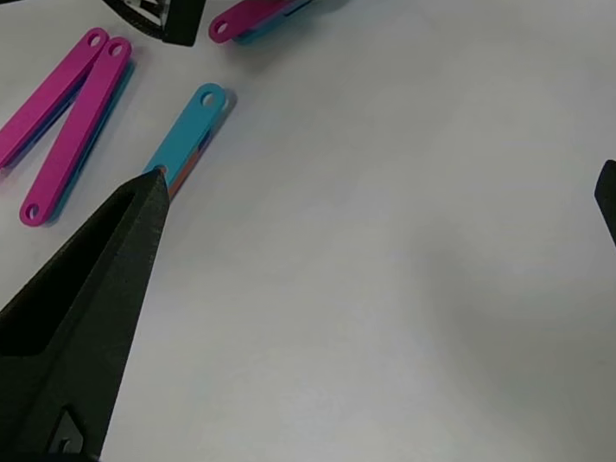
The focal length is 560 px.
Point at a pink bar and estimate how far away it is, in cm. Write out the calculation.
Pixel: (106, 73)
Edge pixels: (29, 225), (124, 39)
Span in the image = √((124 - 29)² + (225 - 39)²) = 209 px
Physical span ≈ 12.8 cm
Distance = focal length · physical span / span in the image = 560 · 12.8 / 209 = 34.3 cm
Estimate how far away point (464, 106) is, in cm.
29.4
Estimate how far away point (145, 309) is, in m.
0.304
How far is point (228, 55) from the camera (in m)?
0.344
